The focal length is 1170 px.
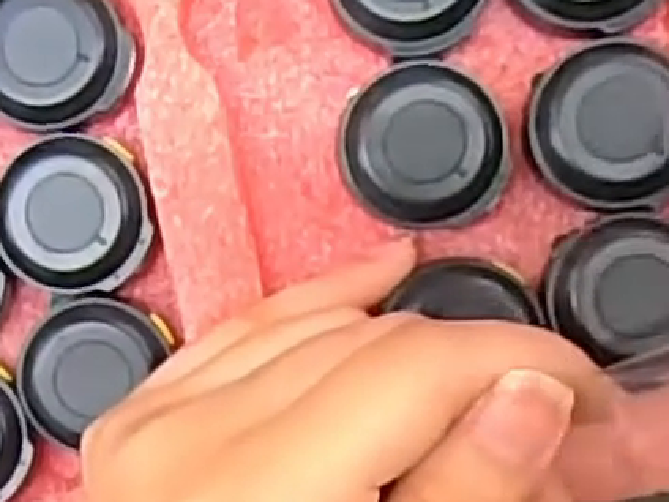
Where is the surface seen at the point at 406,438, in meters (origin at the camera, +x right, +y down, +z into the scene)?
(0.010, 0.026, 0.166)

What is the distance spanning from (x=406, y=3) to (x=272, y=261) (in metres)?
0.052

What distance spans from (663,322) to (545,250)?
0.081 ft

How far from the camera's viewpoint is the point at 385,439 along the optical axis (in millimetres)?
164

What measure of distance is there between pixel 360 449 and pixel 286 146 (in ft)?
0.257

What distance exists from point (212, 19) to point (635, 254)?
0.088m

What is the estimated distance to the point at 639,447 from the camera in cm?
21.3

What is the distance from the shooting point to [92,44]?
0.212 meters

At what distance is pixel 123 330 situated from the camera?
21.3cm

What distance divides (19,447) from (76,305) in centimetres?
2.9

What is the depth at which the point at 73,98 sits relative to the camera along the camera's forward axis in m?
0.212

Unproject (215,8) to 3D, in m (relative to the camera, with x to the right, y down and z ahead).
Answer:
(-0.023, -0.046, 0.224)

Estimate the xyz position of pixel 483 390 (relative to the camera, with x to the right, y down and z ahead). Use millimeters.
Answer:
(21, 20, 170)

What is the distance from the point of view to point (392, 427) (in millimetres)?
164

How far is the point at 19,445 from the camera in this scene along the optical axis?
0.213 meters

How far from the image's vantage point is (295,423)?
6.46 inches

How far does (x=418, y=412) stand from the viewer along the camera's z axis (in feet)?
0.546
